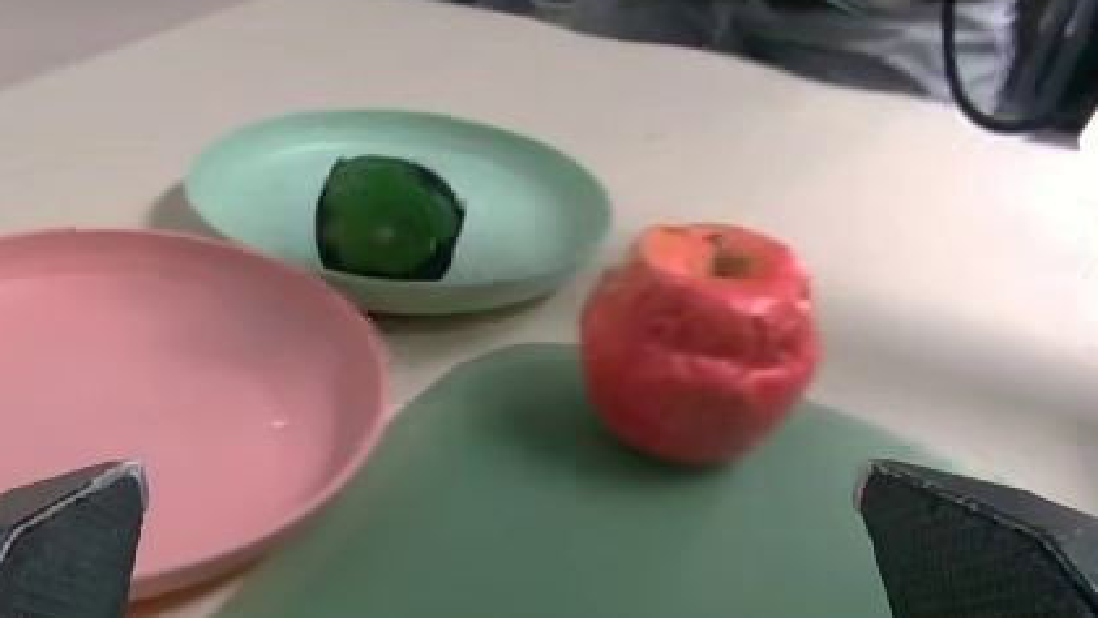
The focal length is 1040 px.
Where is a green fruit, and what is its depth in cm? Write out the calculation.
Position in the image: (387, 217)
Opposite edges: (316, 212), (462, 224)
Size in the image = √((462 - 316)² + (224 - 212)²) = 146 px
True size ≈ 5.6 cm
Distance = focal length × true size / size in the image = 1040 × 5.6 / 146 = 39.9 cm
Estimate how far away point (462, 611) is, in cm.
28.2
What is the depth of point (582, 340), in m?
0.337
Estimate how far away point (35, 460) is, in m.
0.319
